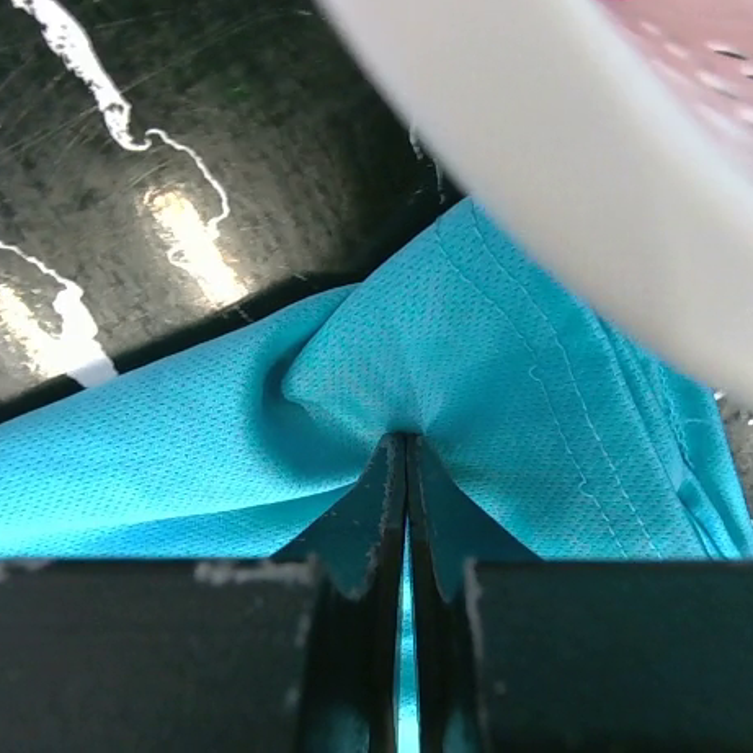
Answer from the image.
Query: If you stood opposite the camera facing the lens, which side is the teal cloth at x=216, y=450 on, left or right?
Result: Right.
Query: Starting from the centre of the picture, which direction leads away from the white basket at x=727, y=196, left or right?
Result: Left.
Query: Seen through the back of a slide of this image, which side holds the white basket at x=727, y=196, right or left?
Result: Left.
